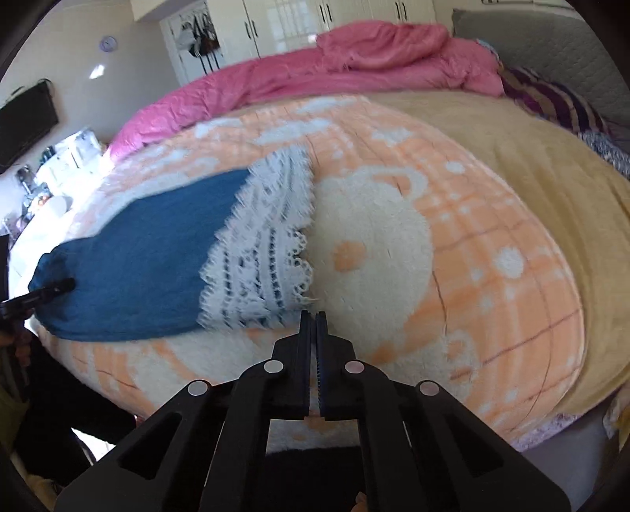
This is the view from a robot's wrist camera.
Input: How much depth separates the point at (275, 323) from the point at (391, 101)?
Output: 34 cm
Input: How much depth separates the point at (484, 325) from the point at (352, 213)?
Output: 8 cm
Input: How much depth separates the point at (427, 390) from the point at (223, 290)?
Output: 7 cm
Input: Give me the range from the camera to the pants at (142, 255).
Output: 20 cm
